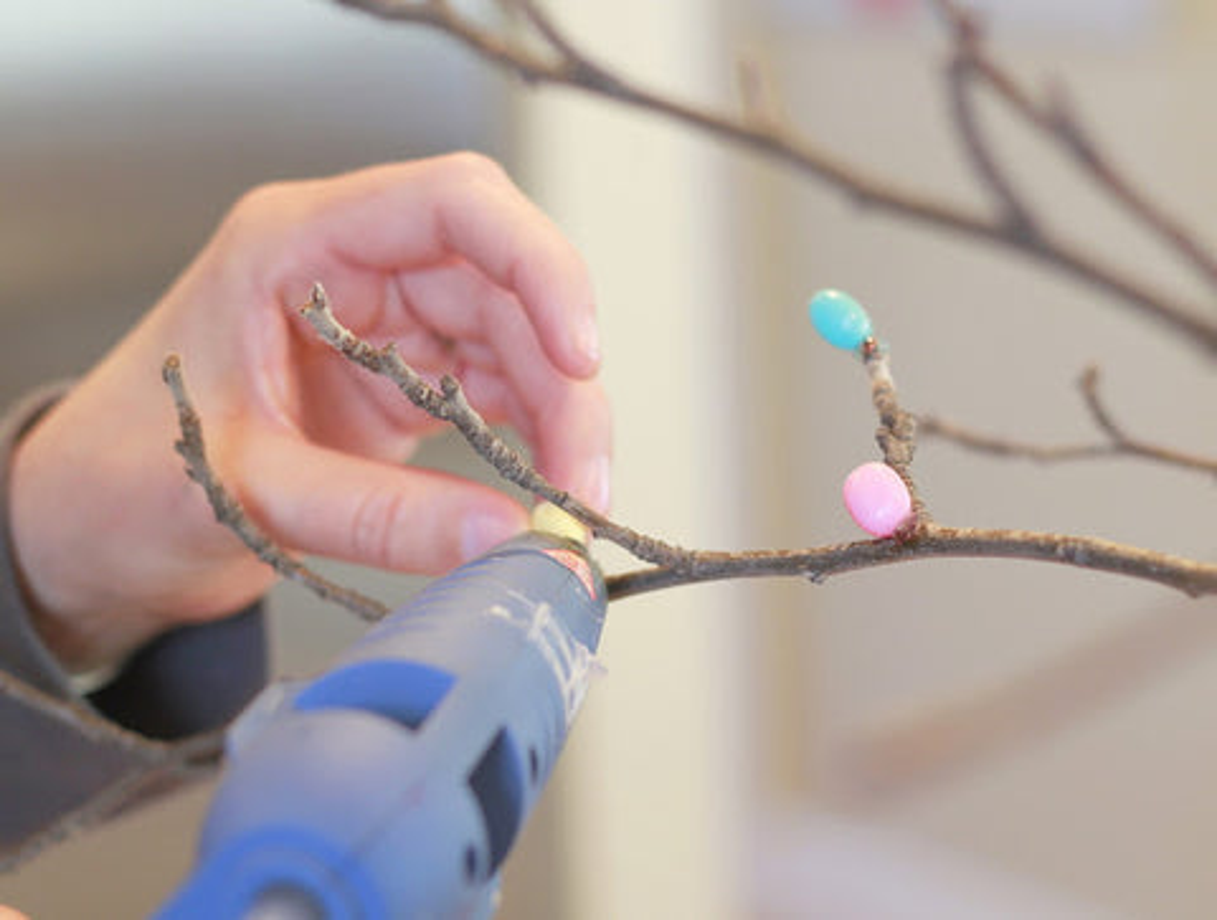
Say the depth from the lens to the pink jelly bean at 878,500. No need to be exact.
It's roughly 0.40 metres from the lens.
